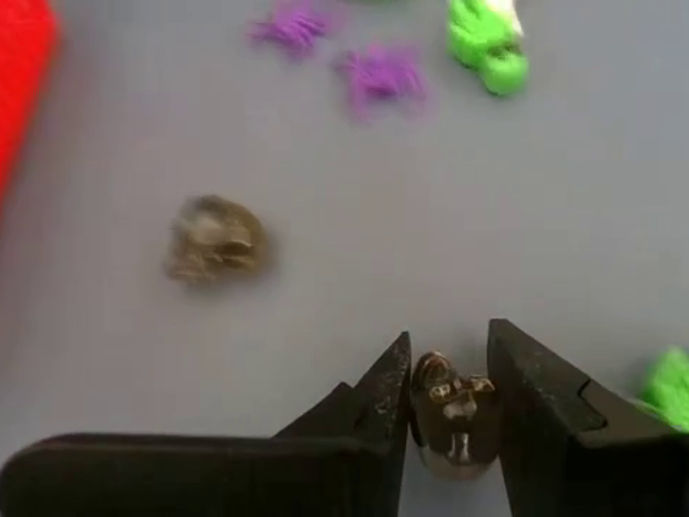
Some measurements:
**Question:** Which one is deeper in the image, the tiny dark skull trinket at (448, 410) or the surface at (330, 424)?
**Answer:** The tiny dark skull trinket at (448, 410).

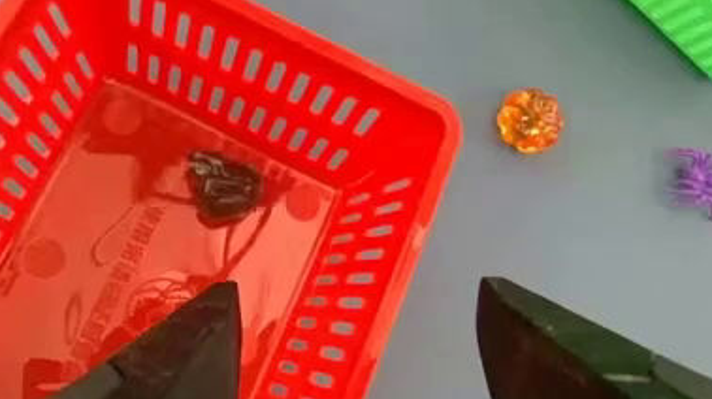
**Question:** Which one is deeper in the image, the surface at (206, 162) or the orange pumpkin at (526, 119)?
**Answer:** The orange pumpkin at (526, 119).

